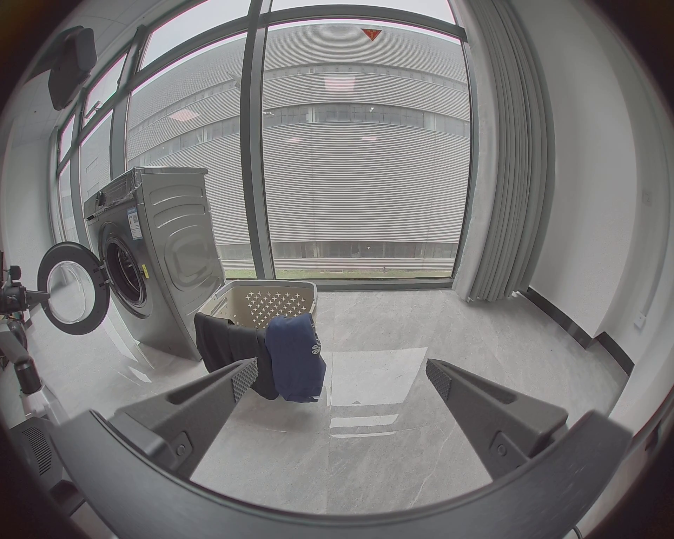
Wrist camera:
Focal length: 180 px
1. Between point (395,348) and point (408,218), which is further from where the shot was taken?
Point (408,218).
2. Going by depth from the camera, is point (301,113) the nearer one relative to point (400,271)?
Yes.
3. How far off is point (222,304) from point (301,113)? No need to be exact.
1.15 meters.
